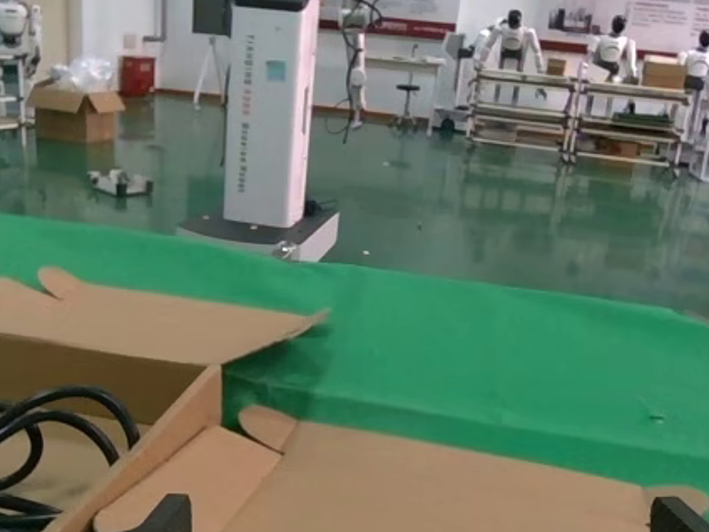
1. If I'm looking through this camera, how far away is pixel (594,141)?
5.84 meters
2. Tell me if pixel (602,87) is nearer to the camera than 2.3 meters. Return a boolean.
false
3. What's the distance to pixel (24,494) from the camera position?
0.40 meters
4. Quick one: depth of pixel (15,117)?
5.36 meters
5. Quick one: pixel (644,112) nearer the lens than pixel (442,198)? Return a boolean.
false
